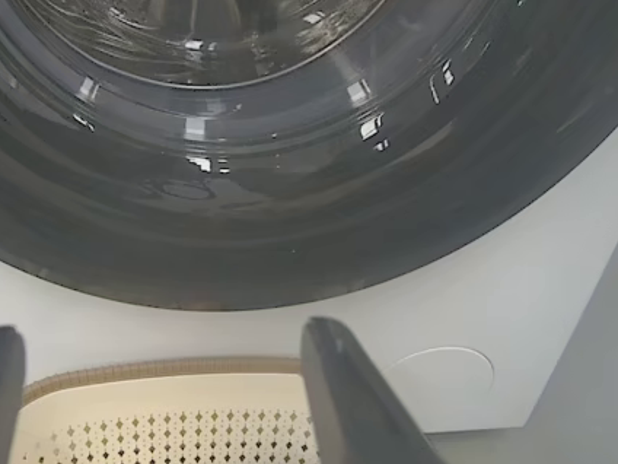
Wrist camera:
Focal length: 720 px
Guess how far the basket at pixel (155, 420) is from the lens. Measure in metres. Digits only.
0.550
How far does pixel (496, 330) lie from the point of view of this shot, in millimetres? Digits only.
591
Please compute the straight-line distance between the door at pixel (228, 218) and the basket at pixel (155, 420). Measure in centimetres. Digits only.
21.0
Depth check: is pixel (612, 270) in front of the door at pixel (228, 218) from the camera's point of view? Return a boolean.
false
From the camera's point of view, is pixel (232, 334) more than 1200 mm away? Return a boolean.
false
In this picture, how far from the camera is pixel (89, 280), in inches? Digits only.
16.8
